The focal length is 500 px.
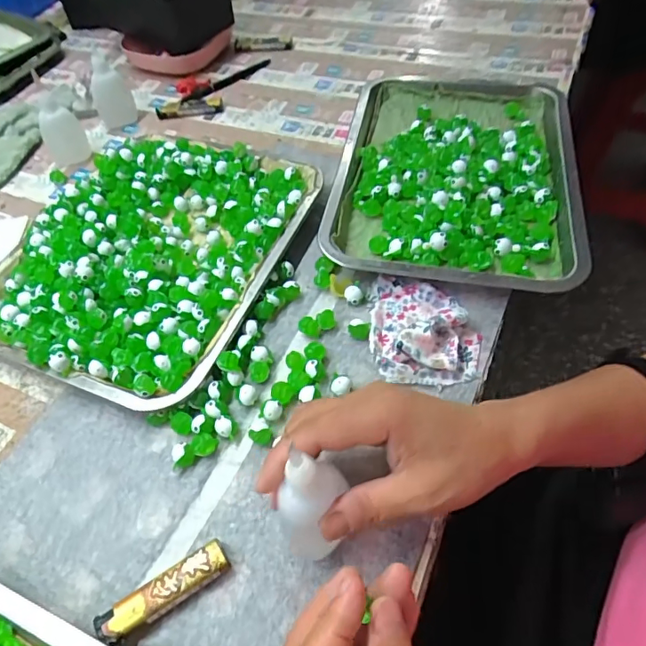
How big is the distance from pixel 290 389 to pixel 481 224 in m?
0.213

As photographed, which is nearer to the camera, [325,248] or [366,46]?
[325,248]

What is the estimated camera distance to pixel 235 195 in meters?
0.477

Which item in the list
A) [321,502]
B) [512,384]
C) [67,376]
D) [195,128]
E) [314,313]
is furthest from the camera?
[512,384]

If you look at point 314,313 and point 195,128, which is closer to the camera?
point 314,313

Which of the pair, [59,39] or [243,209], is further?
[59,39]

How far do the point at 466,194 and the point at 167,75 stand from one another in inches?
16.89

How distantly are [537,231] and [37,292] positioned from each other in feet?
1.380

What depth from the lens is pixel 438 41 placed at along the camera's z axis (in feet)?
1.996

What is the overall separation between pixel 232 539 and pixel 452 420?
0.154 meters

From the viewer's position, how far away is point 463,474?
10.19 inches

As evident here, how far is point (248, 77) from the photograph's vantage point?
24.26 inches

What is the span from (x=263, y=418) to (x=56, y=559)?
0.158 meters

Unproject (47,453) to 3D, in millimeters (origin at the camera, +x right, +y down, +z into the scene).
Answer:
(-199, 94, 341)

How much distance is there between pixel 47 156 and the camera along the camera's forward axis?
562mm

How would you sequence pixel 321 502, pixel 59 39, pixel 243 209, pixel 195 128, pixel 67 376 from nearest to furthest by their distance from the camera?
pixel 321 502 → pixel 67 376 → pixel 243 209 → pixel 195 128 → pixel 59 39

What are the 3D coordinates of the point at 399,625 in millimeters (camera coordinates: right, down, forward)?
(32, 129, 213)

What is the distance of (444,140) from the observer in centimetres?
50.2

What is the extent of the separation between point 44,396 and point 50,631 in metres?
0.175

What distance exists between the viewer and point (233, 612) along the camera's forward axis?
0.907ft

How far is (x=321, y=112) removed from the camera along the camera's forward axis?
57.0 centimetres

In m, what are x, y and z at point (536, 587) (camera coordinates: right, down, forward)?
(0.150, 0.188, 0.363)

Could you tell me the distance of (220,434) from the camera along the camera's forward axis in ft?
1.116
